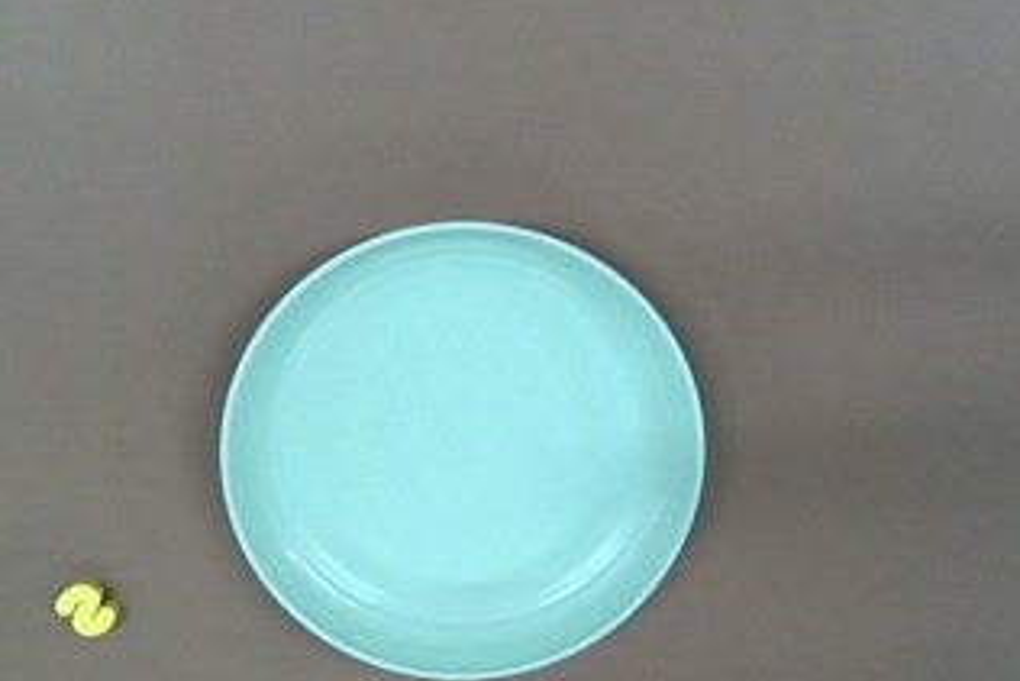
> Does the pale green plate measure less than 40cm from side to side?
Yep
> Depth to the pale green plate, please. (in cm) Use a full sentence.
The z-distance from the camera to the pale green plate is 53.5cm.
